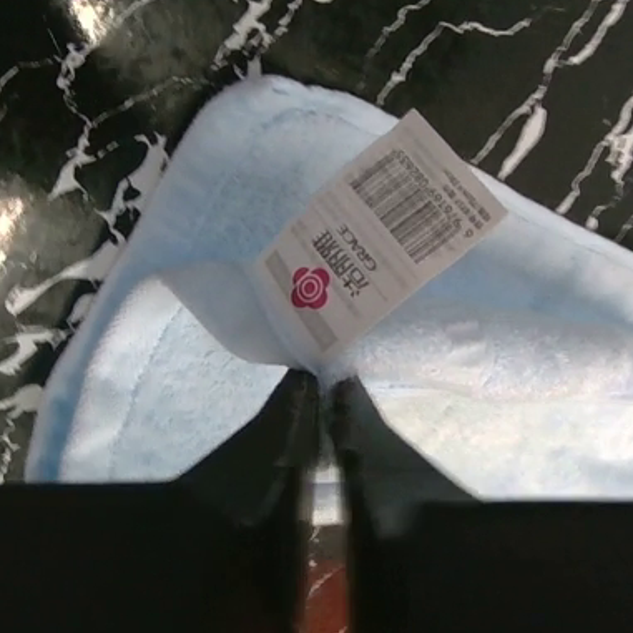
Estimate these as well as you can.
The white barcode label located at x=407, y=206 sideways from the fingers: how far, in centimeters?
My estimate is 1.8 cm right.
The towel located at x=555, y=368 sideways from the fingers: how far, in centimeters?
My estimate is 10.4 cm right.
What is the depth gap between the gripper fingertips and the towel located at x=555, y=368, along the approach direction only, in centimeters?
8.9 cm or so.
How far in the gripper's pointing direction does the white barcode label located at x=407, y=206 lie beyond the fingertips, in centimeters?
I'd say 2.5 cm.
